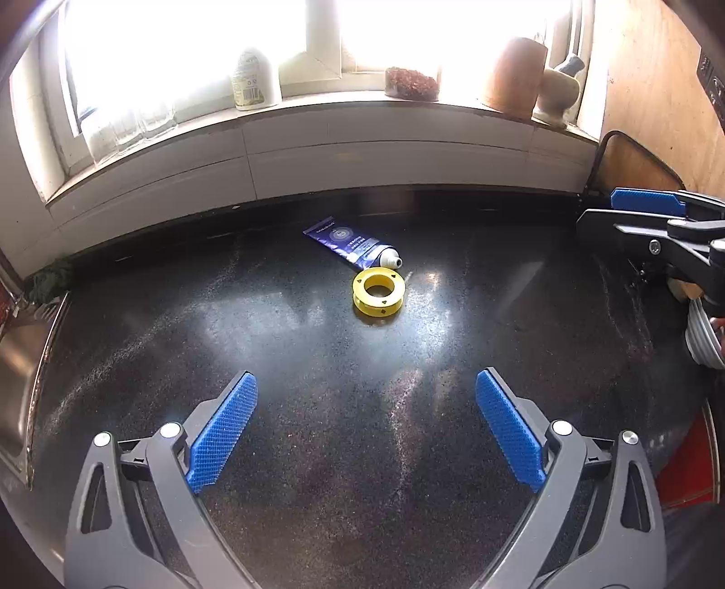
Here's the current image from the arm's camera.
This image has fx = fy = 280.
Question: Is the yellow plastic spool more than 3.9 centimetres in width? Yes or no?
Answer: yes

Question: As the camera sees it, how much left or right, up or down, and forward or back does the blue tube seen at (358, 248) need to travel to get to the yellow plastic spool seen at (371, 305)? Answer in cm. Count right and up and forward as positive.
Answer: 1.4, -6.9, -6.4

